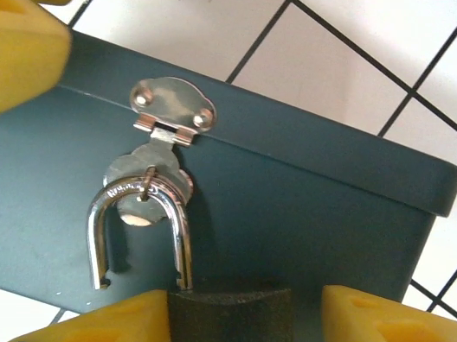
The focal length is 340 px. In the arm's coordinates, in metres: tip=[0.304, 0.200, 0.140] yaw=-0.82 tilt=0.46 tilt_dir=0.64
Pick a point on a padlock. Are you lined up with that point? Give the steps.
Padlock: pixel (229, 339)
Spot straight below the gripper: (245, 304)
Gap right in the image ≈ -0.004 m
Gap up in the image ≈ -0.003 m
Image right, in the arm's axes = (cos(yaw), sin(yaw)) = (cos(-0.82), sin(-0.82)) = (0.682, -0.731)
Image up, in the arm's axes = (-sin(yaw), cos(yaw)) = (0.731, 0.682)
Move = gap right × image right + gap up × image up = -0.004 × (0.682, -0.731) + (-0.003) × (0.731, 0.682) = (-0.005, 0.001) m
Goal = tip + move = (0.304, 0.200) + (-0.005, 0.001) = (0.299, 0.201) m
Length of the move = √((-0.005)² + 0.001²) = 0.005 m
Lined up (within 0.02 m)? 0.005 < 0.02, so yes
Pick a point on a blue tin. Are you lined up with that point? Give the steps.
Blue tin: pixel (307, 210)
Spot straight below the gripper: (245, 304)
Gap right in the image ≈ 0.018 m
Gap up in the image ≈ 0.025 m
Image right, in the arm's axes = (cos(yaw), sin(yaw)) = (cos(-0.82), sin(-0.82)) = (0.682, -0.731)
Image up, in the arm's axes = (-sin(yaw), cos(yaw)) = (0.731, 0.682)
Move = gap right × image right + gap up × image up = 0.018 × (0.682, -0.731) + 0.025 × (0.731, 0.682) = (0.031, 0.004) m
Goal = tip + move = (0.304, 0.200) + (0.031, 0.004) = (0.335, 0.204) m
Length of the move = √(0.031² + 0.004²) = 0.031 m
Lined up (within 0.02 m)? 0.031 ≥ 0.02, so no
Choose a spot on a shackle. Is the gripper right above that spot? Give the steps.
Shackle: pixel (180, 236)
Spot straight below the gripper: (245, 304)
Gap right in the image ≈ -0.016 m
Gap up in the image ≈ 0.021 m
Image right, in the arm's axes = (cos(yaw), sin(yaw)) = (cos(-0.82), sin(-0.82)) = (0.682, -0.731)
Image up, in the arm's axes = (-sin(yaw), cos(yaw)) = (0.731, 0.682)
Move = gap right × image right + gap up × image up = -0.016 × (0.682, -0.731) + 0.021 × (0.731, 0.682) = (0.004, 0.026) m
Goal = tip + move = (0.304, 0.200) + (0.004, 0.026) = (0.308, 0.226) m
Length of the move = √(0.004² + 0.026²) = 0.026 m
Lined up (within 0.02 m)? 0.026 ≥ 0.02, so no
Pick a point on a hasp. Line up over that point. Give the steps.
Hasp: pixel (171, 106)
Spot straight below the gripper: (245, 304)
Gap right in the image ≈ -0.017 m
Gap up in the image ≈ 0.053 m
Image right, in the arm's axes = (cos(yaw), sin(yaw)) = (cos(-0.82), sin(-0.82)) = (0.682, -0.731)
Image up, in the arm's axes = (-sin(yaw), cos(yaw)) = (0.731, 0.682)
Move = gap right × image right + gap up × image up = -0.017 × (0.682, -0.731) + 0.053 × (0.731, 0.682) = (0.027, 0.049) m
Goal = tip + move = (0.304, 0.200) + (0.027, 0.049) = (0.331, 0.249) m
Length of the move = √(0.027² + 0.049²) = 0.056 m
Lined up before the move (within 0.02 m)? 0.056 ≥ 0.02, so no
